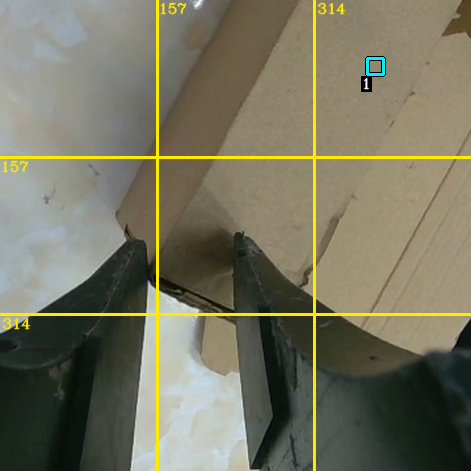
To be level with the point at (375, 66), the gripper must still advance 4.4 centimetres.
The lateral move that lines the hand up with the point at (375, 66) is 5.6 centimetres right.
